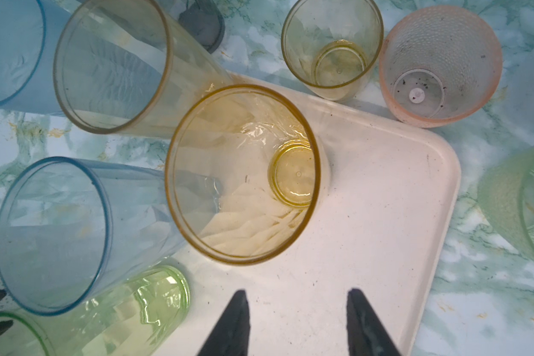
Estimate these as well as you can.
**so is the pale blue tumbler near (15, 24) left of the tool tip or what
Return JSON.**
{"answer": true}

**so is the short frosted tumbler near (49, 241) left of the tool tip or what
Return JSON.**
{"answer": true}

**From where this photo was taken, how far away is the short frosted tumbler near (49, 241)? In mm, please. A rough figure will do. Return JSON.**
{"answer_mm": 183}

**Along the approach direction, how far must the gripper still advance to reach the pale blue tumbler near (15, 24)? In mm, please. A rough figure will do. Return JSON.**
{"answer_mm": 179}

